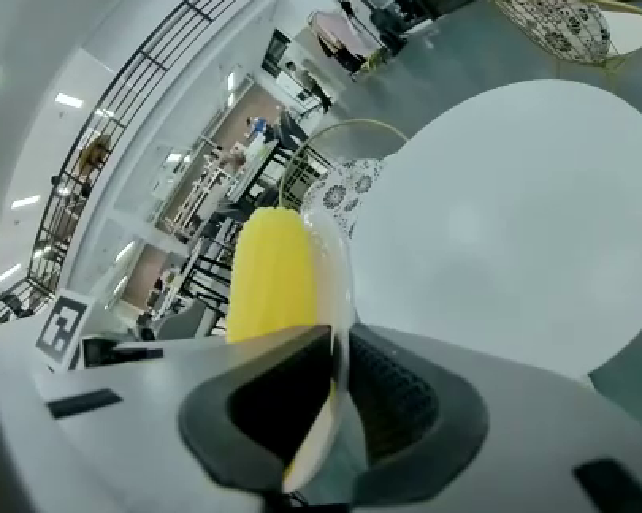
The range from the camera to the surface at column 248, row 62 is 3.9 metres.
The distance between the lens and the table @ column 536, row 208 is 0.2 metres.
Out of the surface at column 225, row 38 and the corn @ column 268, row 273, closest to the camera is the corn @ column 268, row 273.
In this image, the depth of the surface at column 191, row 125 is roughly 3.9 metres.
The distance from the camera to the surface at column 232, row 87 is 4.0 metres.
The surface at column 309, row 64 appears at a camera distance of 3.9 metres.
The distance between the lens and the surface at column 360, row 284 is 0.4 metres.
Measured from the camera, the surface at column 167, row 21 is 2.6 metres away.
